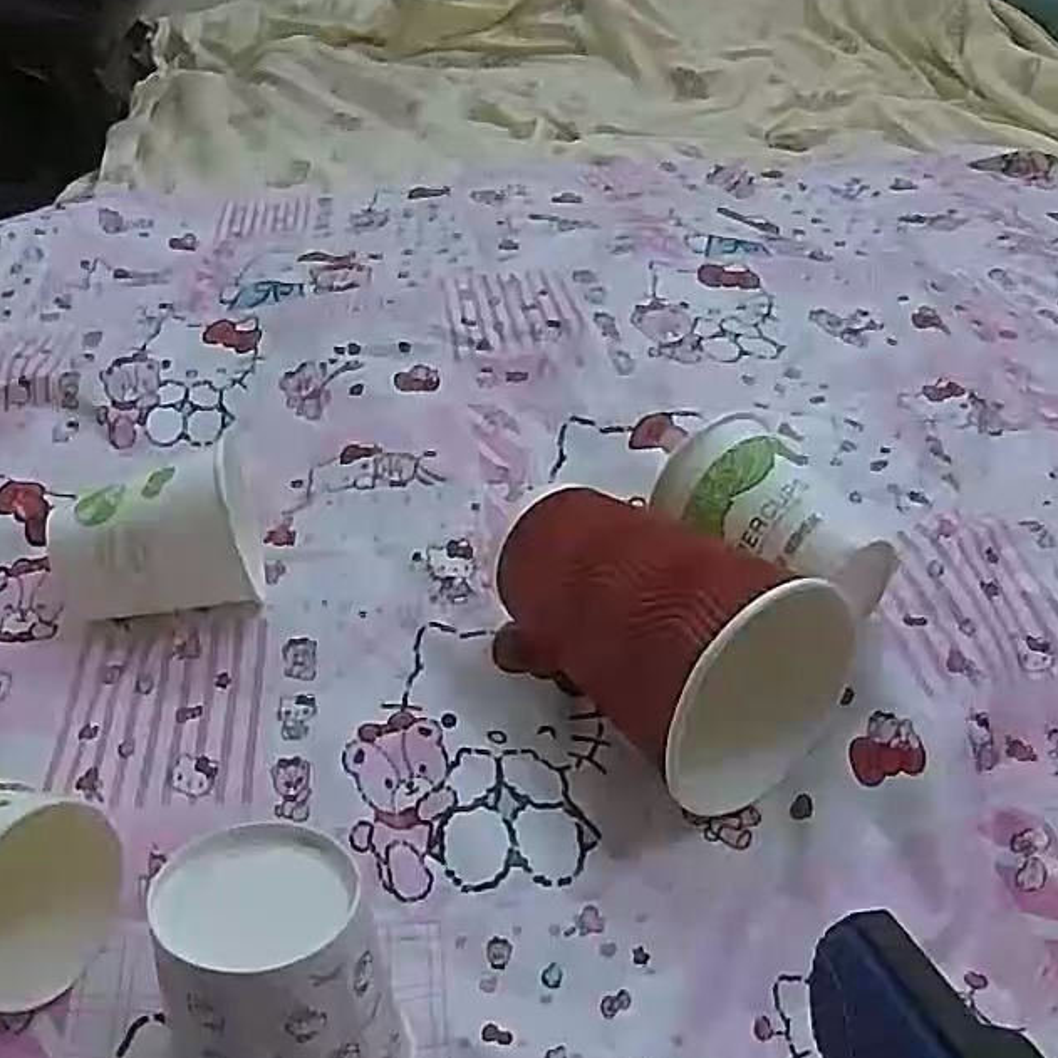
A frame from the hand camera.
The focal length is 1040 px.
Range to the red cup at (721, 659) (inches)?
Approximately 11.7 inches.
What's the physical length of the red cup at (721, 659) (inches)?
I'd guess 5.1 inches.
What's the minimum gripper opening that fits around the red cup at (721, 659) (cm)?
The red cup at (721, 659): about 7.0 centimeters.
